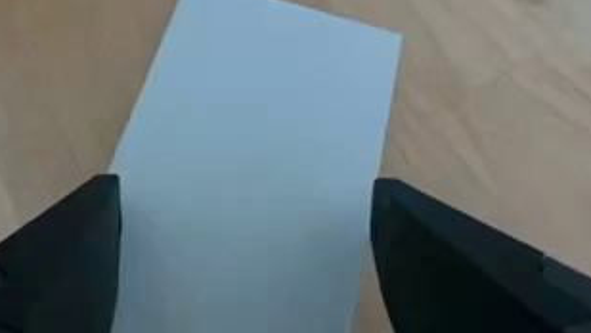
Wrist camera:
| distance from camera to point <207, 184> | 118 mm. |
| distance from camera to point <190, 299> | 110 mm. |
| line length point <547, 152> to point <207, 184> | 78 mm. |
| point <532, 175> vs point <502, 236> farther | Point <532, 175>. |
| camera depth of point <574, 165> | 149 mm. |
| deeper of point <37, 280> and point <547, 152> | Point <547, 152>. |
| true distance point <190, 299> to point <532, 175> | 80 mm. |
